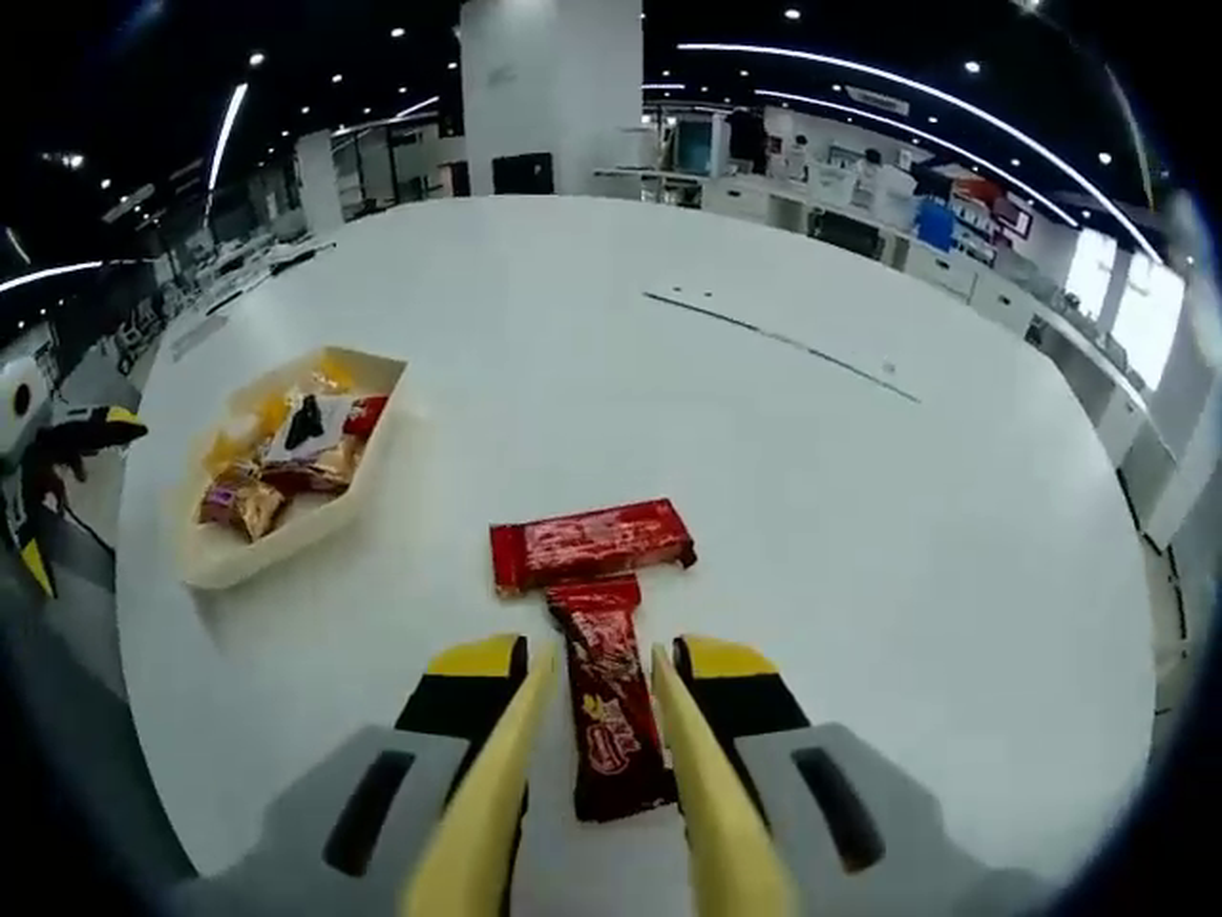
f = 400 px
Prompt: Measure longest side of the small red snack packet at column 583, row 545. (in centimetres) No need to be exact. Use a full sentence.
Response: In the real world, the longest dimension of the small red snack packet at column 583, row 545 is about 8 centimetres.

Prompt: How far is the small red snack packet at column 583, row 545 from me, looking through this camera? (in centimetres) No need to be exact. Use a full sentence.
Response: The z-distance from the camera to the small red snack packet at column 583, row 545 is 17 centimetres.

